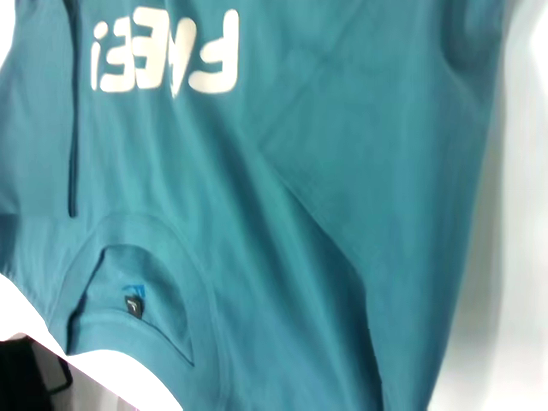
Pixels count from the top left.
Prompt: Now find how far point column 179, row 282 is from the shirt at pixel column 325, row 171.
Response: 12.4 cm

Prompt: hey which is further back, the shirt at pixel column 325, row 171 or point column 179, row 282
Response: point column 179, row 282

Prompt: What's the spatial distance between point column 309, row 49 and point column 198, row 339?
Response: 17.3 cm

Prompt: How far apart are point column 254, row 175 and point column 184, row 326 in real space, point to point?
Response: 10.4 cm

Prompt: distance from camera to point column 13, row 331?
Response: 49.1 cm

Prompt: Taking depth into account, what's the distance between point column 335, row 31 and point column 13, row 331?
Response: 41.8 cm

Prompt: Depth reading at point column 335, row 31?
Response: 24.9 cm

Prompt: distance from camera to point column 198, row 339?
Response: 30.3 cm

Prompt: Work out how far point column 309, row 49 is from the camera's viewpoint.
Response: 25.9 cm

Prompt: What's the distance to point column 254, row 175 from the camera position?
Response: 27.8 cm

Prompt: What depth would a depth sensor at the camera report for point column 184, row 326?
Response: 31.1 cm

